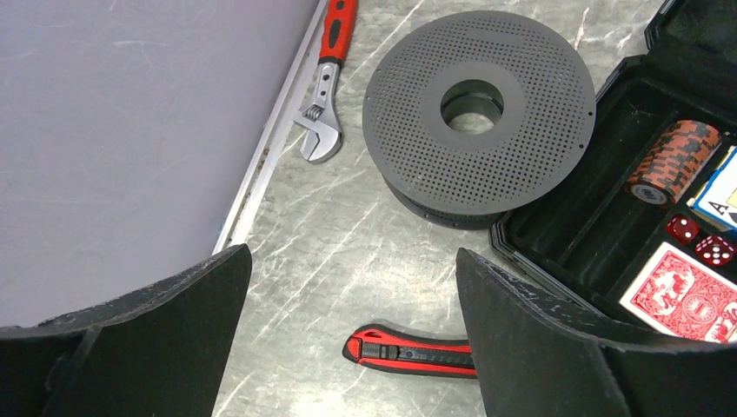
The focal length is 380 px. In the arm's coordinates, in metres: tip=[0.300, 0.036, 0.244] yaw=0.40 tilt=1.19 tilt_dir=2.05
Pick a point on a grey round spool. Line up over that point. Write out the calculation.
Grey round spool: pixel (484, 62)
Where the gripper would land: (407, 297)
Offset right in the image ≈ 0.082 m
Offset up in the image ≈ 0.202 m
Image right, in the arm's axes = (cos(yaw), sin(yaw)) = (cos(0.40), sin(0.40)) = (0.921, 0.389)
Image up, in the arm's axes = (-sin(yaw), cos(yaw)) = (-0.389, 0.921)
Move = offset right × image right + offset up × image up = 0.082 × (0.921, 0.389) + 0.202 × (-0.389, 0.921) = (-0.003, 0.218) m
New position = tip + move = (0.300, 0.036) + (-0.003, 0.218) = (0.297, 0.254) m
Distance to move = √((-0.003)² + 0.218²) = 0.218 m
Lined up before the move (within 0.02 m)? 0.218 ≥ 0.02, so no
